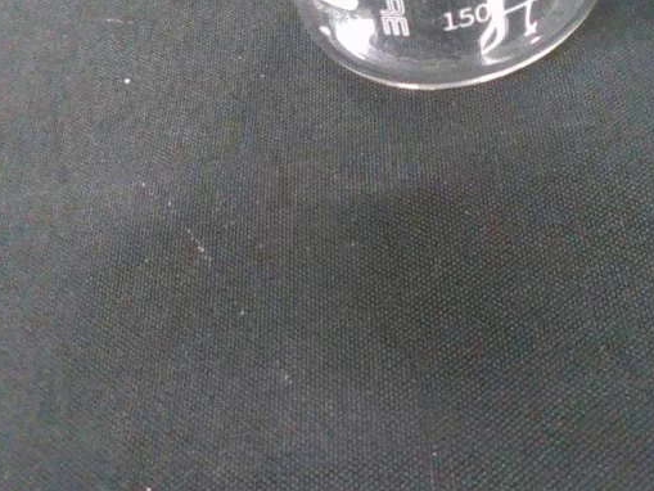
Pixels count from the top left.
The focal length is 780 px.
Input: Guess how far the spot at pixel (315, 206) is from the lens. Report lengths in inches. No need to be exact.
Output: 6 in
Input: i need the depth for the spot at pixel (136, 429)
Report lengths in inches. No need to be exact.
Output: 5 in
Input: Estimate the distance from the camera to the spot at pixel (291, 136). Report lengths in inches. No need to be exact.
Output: 6 in
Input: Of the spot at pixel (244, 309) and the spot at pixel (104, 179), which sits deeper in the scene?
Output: the spot at pixel (104, 179)
